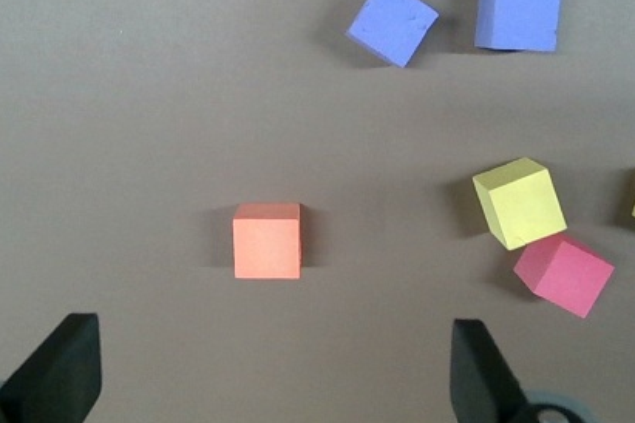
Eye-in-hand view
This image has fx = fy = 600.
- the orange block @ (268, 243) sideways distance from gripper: 1.3 in to the left
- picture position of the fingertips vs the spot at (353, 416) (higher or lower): higher
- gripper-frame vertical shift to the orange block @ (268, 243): 3.4 in down
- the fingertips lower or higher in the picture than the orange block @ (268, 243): lower
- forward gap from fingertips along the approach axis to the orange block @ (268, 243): 15.8 in
